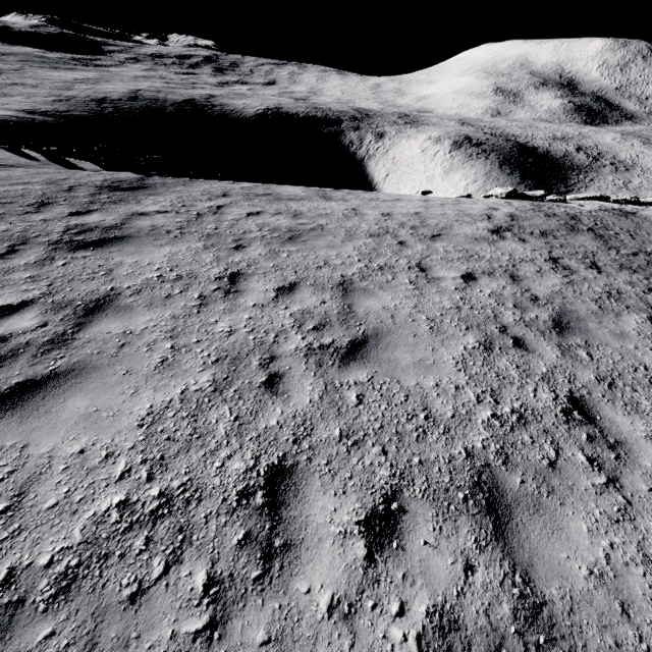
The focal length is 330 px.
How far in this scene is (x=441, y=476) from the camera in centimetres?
338

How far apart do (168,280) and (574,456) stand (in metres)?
6.47

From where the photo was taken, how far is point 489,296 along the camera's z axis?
662 cm

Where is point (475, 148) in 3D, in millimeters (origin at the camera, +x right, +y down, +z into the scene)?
(33420, -39808, 73000)

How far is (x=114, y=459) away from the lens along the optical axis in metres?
3.16

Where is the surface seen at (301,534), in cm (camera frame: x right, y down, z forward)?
(-22, 180, 281)

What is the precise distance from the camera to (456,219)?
35.2 feet

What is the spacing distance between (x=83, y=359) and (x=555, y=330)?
7.42m

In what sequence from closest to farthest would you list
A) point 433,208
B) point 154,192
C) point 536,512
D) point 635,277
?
1. point 536,512
2. point 635,277
3. point 154,192
4. point 433,208

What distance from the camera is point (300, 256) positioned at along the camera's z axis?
23.7ft

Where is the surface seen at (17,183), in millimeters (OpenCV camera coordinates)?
(-8508, -3923, 9000)

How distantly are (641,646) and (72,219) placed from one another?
10760 mm

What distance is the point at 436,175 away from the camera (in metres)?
70.8

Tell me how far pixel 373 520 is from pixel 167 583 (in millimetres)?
1712

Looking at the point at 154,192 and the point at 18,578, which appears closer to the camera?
the point at 18,578

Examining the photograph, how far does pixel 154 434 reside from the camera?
3.41 meters

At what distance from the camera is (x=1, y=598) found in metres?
2.29

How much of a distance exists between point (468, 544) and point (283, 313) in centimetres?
385

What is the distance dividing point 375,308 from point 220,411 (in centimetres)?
324

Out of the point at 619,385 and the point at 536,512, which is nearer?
the point at 536,512

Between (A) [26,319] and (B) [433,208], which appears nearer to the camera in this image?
(A) [26,319]

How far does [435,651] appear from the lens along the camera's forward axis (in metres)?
2.31

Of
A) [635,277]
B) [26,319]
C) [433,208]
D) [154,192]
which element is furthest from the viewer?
[433,208]
